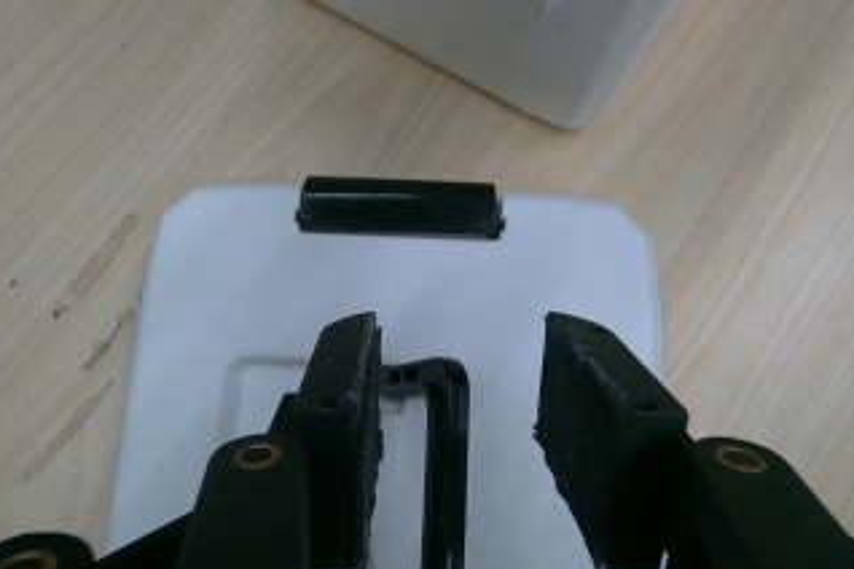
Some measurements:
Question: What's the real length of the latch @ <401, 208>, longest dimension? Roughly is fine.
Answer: 69 millimeters

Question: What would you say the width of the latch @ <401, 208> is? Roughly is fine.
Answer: 19 millimeters

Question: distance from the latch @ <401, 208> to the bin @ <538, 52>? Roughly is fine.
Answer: 69 millimeters

